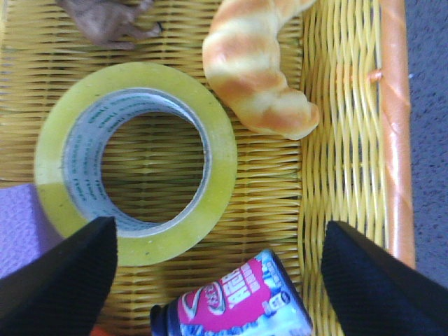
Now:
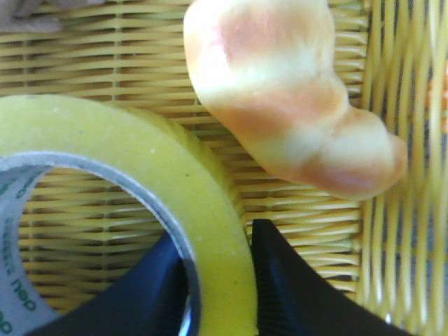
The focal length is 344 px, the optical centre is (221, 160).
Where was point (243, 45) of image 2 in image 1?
[233, 51]
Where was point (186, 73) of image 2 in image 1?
[200, 76]
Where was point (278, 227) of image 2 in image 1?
[253, 165]
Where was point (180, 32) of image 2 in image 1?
[199, 53]
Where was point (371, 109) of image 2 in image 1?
[304, 96]
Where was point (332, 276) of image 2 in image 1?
[286, 196]
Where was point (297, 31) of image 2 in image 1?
[258, 45]
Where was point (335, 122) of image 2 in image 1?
[278, 90]
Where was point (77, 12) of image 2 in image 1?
[141, 41]
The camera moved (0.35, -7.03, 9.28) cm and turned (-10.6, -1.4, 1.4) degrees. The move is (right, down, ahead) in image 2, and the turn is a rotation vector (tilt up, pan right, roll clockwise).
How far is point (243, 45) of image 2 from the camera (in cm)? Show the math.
Match in image 1: (233, 51)
Lens distortion: small
Corrected for the turn = (233, 51) rotated by (10.6, 1.4, -1.4) degrees = (239, -25)
Shift in y = -25 − 45 = -70 px
Pixels from centre = -25 − 160 = -185 px
Depth = (focal length × move down − pixels from centre × move ahead) ÷ shift = (344 × (-7.03) − (-185) × 9.28) ÷ (-70) = (-2418.32 − (-1716.8)) ÷ (-70) = -701.52 ÷ (-70) = 10.0 cm
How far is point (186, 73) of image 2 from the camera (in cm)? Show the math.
Match in image 1: (200, 76)
Lens distortion: small
Corrected for the turn = (200, 76) rotated by (10.6, 1.4, -1.4) degrees = (204, 5)
Shift in y = 5 − 73 = -68 px
Pixels from centre = 5 − 160 = -155 px
Depth = (focal length × move down − pixels from centre × move ahead) ÷ shift = (344 × (-7.03) − (-155) × 9.28) ÷ (-68) = (-2418.32 − (-1438.4)) ÷ (-68) = -979.92 ÷ (-68) = 14.4 cm
